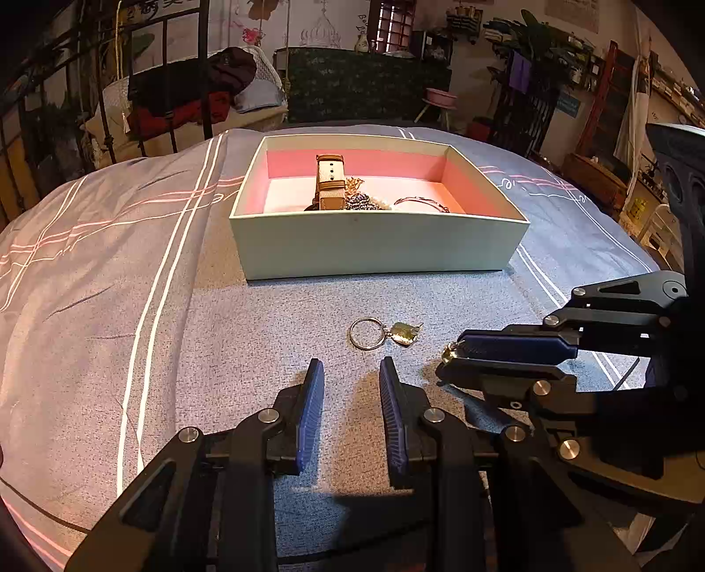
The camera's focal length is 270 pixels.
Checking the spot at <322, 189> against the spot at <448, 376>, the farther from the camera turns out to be the spot at <322, 189>.
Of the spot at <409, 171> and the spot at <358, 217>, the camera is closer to the spot at <358, 217>.
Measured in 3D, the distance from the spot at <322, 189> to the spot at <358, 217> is 4cm.
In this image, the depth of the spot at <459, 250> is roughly 17cm.
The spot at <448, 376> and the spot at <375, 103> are 283cm apart.
